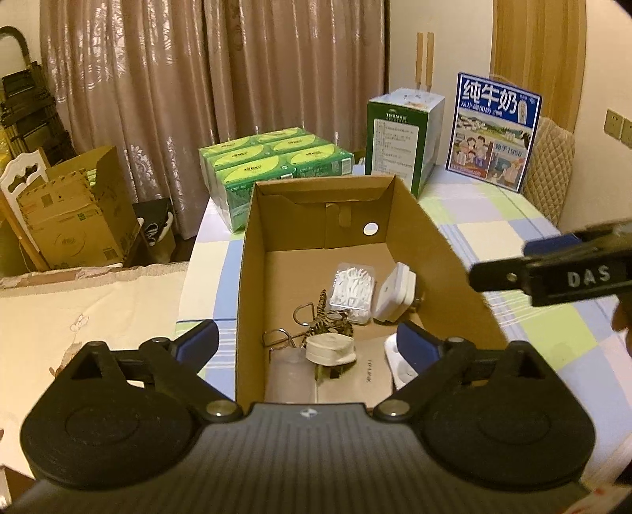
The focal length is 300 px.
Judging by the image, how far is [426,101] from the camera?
1.793 ft

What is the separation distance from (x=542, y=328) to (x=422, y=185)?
1.309 feet

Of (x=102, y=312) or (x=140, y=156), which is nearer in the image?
(x=102, y=312)

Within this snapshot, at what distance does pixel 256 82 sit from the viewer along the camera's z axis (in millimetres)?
1242

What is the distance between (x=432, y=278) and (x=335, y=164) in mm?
311

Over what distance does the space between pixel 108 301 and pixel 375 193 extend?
2.665 ft

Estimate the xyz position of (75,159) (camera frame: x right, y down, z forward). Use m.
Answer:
(-0.916, -0.361, 0.846)

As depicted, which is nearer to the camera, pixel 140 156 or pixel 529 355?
pixel 529 355

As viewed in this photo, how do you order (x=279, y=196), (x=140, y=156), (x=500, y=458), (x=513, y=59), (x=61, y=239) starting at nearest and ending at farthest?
(x=500, y=458)
(x=279, y=196)
(x=513, y=59)
(x=61, y=239)
(x=140, y=156)

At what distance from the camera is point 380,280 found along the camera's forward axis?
42.3 centimetres

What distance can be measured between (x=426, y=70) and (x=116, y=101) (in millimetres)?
1469

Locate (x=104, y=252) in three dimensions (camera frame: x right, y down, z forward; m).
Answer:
(-0.754, 0.001, 0.901)

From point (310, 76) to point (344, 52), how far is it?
208mm

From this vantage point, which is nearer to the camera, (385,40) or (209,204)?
(209,204)

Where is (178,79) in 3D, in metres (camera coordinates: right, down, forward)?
(-0.636, -0.841, 1.161)

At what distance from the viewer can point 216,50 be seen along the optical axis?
1054 mm

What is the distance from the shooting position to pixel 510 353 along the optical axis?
2.90 inches

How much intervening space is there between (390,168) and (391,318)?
34.9cm

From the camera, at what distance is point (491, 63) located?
22.47 inches

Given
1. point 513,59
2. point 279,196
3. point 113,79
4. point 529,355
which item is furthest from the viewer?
point 113,79

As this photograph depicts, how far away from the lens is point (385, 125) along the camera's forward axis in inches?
20.76

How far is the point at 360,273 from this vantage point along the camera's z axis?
15.86 inches

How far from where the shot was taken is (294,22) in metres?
1.06
